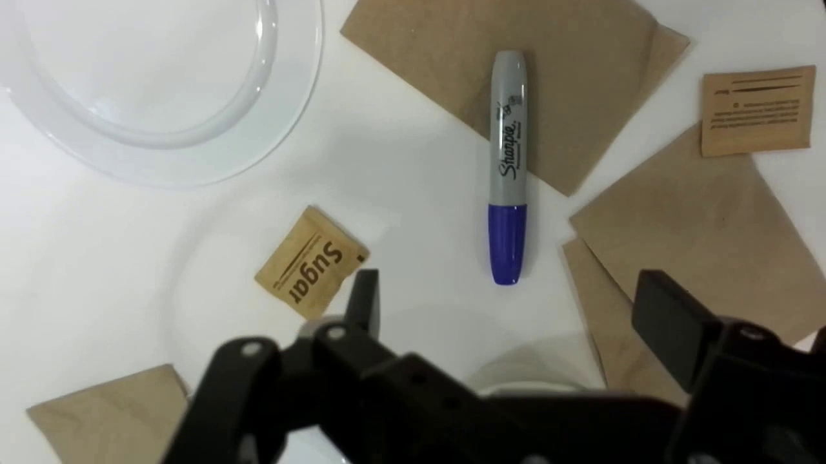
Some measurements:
The marker — real length (mm)? Leave out the unit.
Answer: 137
Tell me how wide the marker is. Give it in mm. Leave out the unit.
Answer: 21
